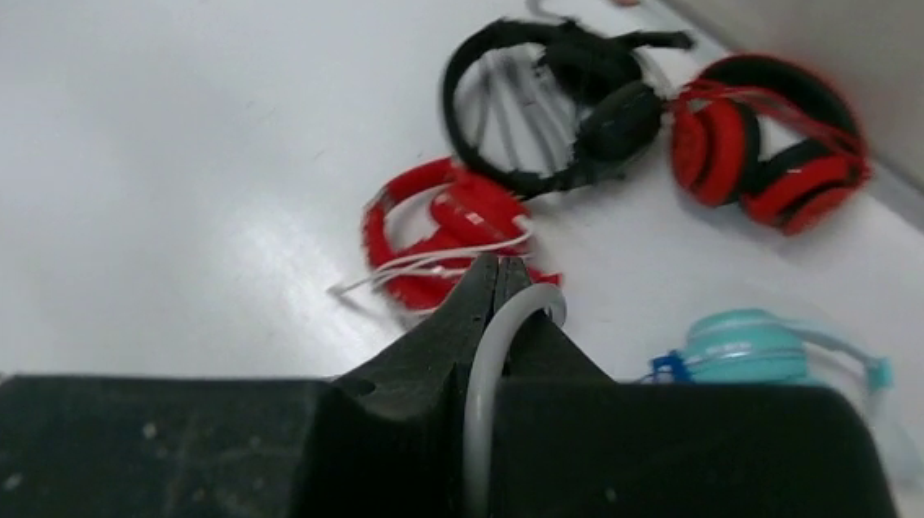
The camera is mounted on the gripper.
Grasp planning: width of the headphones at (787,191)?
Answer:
It's about 0.166 m across.
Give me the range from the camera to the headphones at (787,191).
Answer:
Roughly 0.484 m.
